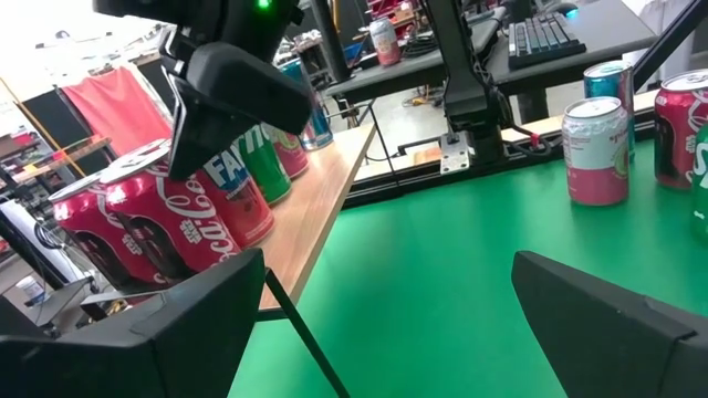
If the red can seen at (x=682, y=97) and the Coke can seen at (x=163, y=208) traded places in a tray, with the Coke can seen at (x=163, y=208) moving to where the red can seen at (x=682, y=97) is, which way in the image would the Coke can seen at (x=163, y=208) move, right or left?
right
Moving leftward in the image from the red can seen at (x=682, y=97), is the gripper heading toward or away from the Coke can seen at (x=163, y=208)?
toward
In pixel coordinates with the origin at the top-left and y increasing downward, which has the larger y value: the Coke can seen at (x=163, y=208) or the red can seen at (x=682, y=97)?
the Coke can
